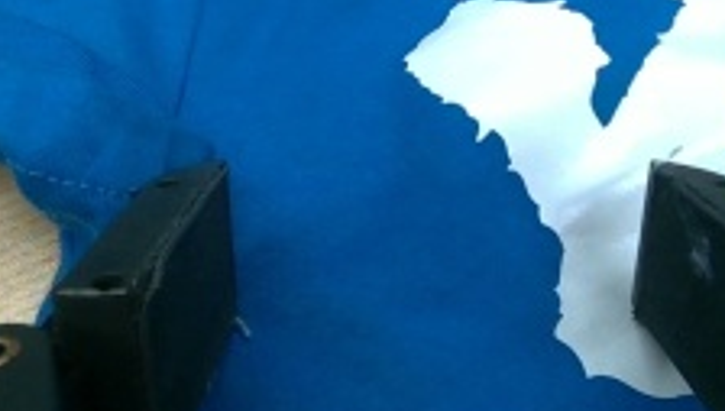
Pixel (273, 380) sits 0.102 m from the camera.
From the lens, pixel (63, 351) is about 0.066 m away.
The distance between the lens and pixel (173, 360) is 0.072 m.
